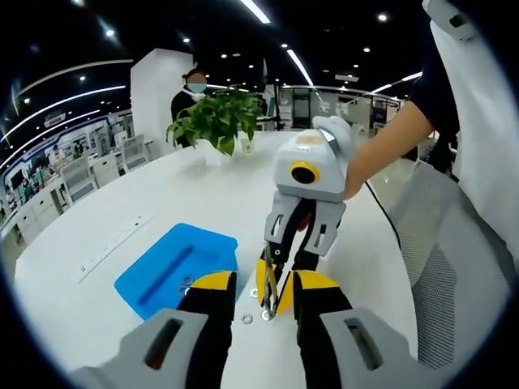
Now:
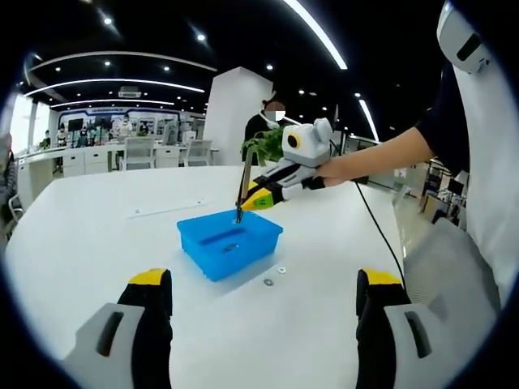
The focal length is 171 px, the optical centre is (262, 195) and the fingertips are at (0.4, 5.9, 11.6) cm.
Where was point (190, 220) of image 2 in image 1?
[127, 271]
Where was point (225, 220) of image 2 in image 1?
[165, 249]
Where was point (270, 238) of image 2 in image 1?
[227, 257]
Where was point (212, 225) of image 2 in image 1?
[154, 264]
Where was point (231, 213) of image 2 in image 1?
[172, 233]
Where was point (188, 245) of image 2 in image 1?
[133, 306]
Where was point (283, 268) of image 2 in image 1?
[255, 290]
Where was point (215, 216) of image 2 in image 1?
[154, 250]
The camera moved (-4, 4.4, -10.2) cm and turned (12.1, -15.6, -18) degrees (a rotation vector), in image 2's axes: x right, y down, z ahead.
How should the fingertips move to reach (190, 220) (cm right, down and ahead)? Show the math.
Same point in image 1: (127, 271)
Lens distortion: too large to triangulate
Depth by eye ≈ 29.3 cm
Right of the camera ≈ -13.4 cm
Down from the camera ≈ 4.5 cm
Offset = (right, down, depth) - fingertips = (-13.4, 4.5, 29.3) - (0.4, 5.9, 11.6) = (-13.8, -1.4, 17.7) cm
Would the fingertips close on that exact spot? no
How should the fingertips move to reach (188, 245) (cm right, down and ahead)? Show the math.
Same point in image 1: (133, 306)
Lens distortion: too large to triangulate
Depth by eye ≈ 25.1 cm
Right of the camera ≈ -12.1 cm
Down from the camera ≈ 8.0 cm
Offset = (right, down, depth) - fingertips = (-12.1, 8.0, 25.1) - (0.4, 5.9, 11.6) = (-12.5, 2.1, 13.5) cm
Would the fingertips close on that exact spot? no
